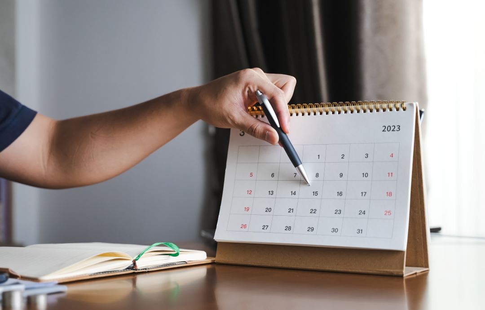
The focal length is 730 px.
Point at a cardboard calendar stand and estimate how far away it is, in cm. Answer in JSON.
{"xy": [348, 254], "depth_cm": 74.2}
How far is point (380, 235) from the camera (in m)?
0.72
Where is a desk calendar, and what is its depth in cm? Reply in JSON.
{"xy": [335, 174], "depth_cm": 77.4}
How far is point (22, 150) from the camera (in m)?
1.01
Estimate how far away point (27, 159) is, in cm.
101.4
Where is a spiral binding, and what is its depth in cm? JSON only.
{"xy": [336, 107], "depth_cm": 79.9}
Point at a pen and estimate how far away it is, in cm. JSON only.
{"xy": [282, 135], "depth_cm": 79.2}
